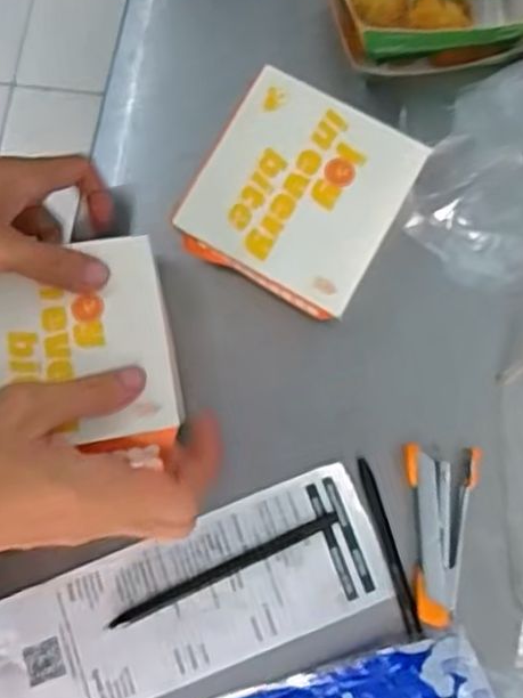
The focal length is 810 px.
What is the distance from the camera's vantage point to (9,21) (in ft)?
5.018

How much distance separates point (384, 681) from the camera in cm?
44.9

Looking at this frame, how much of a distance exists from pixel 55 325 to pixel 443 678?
0.271 meters

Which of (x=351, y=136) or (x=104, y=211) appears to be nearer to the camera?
(x=351, y=136)

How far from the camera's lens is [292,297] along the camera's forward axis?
17.75 inches

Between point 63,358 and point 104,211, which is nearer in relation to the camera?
point 63,358

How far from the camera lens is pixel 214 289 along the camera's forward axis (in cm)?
50.0

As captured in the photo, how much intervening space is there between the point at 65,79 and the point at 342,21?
3.818 feet

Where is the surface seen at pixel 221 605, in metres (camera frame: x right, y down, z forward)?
(-0.021, 0.139, 0.476)

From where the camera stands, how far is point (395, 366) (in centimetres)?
47.1

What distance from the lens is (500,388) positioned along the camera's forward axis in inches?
18.42

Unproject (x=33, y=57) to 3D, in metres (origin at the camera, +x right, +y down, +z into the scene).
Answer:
(-0.442, -0.565, 1.520)

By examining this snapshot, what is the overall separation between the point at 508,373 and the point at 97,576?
26.1 cm

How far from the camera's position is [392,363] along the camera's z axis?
47.1 centimetres

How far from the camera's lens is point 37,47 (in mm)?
1518

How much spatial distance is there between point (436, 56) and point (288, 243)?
0.147 m

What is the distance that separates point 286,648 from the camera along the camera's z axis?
46.8cm

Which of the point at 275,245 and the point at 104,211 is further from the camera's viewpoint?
the point at 104,211

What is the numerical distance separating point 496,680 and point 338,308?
0.684 ft

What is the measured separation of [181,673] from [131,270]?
22.2 centimetres

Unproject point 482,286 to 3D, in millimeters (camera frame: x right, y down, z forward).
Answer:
(132, -37, 473)
